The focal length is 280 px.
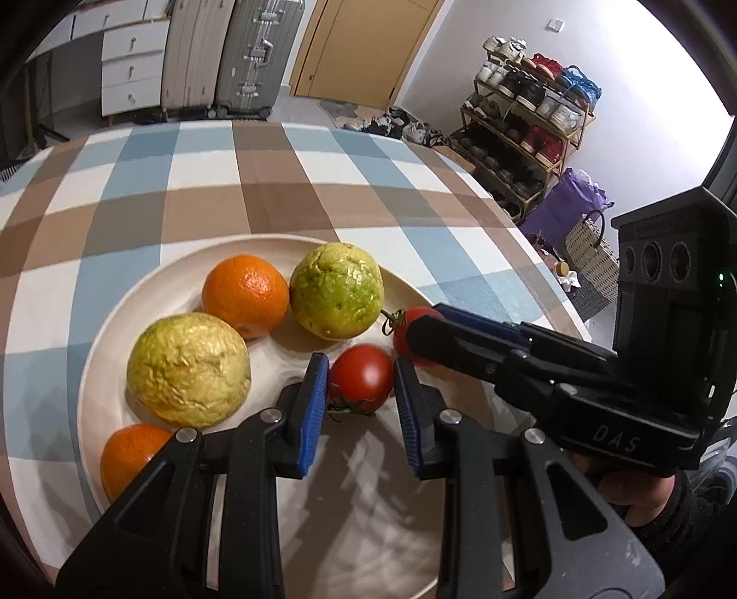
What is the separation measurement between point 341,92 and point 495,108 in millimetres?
1244

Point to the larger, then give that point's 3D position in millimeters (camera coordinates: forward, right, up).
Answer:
(188,369), at (78, -57, -26)

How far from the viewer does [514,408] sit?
17.1 cm

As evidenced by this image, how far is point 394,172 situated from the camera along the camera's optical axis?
32.1 centimetres

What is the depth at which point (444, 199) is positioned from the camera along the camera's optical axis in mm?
324

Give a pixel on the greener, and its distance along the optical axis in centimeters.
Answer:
(336, 291), 12.2 centimeters

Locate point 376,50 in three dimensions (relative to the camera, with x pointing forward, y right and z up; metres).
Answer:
(1.630, 0.115, 1.854)

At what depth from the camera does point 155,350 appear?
0.247 ft

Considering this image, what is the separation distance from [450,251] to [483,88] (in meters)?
1.762

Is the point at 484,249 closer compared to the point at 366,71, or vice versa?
the point at 484,249

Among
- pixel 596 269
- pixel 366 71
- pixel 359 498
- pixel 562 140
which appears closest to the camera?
pixel 359 498

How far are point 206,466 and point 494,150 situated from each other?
5.884ft

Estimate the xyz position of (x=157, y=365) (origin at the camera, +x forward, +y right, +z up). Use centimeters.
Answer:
(7.4, -6.8, -2.6)

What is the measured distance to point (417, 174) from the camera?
340 mm

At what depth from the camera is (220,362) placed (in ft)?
0.286

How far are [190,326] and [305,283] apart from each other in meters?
0.055

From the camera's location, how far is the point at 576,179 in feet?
3.289

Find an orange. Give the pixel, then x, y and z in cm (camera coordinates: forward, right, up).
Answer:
(246, 295), at (11.2, -4.8, -0.3)

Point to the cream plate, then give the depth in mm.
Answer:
(276, 244), 153 mm

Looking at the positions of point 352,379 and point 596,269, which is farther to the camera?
point 596,269

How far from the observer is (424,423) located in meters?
0.077
